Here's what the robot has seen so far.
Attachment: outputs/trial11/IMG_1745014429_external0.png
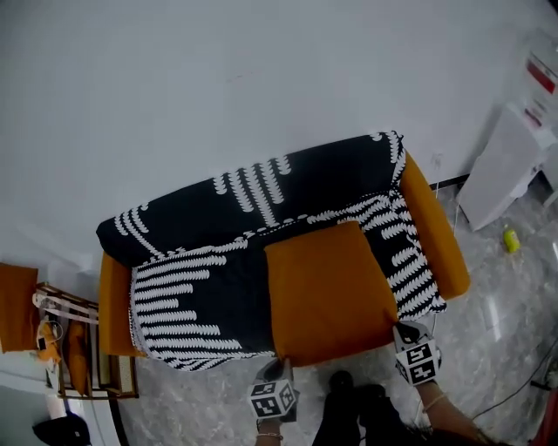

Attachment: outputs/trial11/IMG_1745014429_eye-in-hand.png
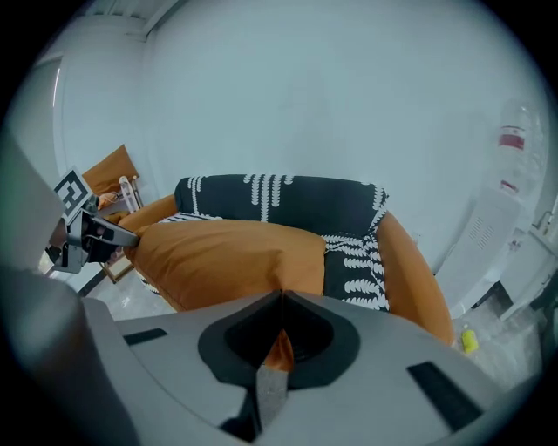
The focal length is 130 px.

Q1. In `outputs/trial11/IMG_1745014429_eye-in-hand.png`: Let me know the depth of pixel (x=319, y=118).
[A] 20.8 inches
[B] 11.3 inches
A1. [A] 20.8 inches

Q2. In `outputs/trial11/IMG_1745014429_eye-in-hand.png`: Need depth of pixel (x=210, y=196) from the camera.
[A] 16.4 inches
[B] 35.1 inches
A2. [B] 35.1 inches

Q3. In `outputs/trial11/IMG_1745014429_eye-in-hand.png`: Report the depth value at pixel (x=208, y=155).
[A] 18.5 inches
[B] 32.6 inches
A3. [B] 32.6 inches

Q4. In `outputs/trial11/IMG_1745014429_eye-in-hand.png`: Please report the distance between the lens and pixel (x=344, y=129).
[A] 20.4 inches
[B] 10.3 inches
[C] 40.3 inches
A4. [A] 20.4 inches

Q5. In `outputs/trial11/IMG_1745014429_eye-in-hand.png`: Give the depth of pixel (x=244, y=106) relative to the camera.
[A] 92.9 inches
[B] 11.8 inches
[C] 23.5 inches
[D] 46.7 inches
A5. [C] 23.5 inches

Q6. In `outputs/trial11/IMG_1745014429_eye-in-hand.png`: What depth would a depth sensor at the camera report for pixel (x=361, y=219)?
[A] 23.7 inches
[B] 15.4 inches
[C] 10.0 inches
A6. [A] 23.7 inches

